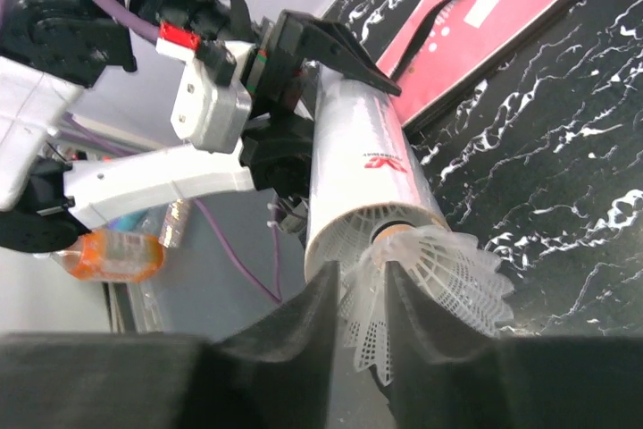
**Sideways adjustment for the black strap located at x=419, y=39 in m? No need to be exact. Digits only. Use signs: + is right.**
0.07

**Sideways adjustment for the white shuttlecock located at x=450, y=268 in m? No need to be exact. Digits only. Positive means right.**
0.04

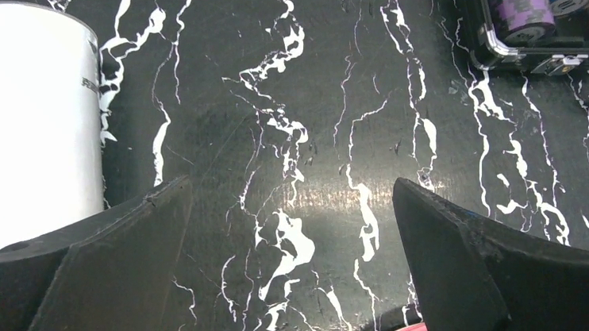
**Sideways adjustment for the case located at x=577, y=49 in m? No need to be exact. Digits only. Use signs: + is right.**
0.20

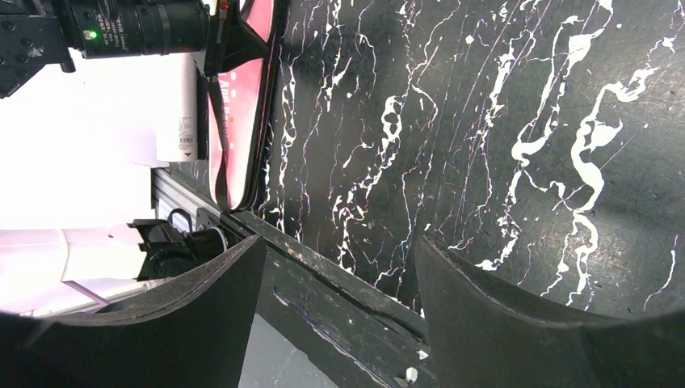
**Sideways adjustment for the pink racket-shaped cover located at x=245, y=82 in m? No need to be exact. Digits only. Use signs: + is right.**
-0.13

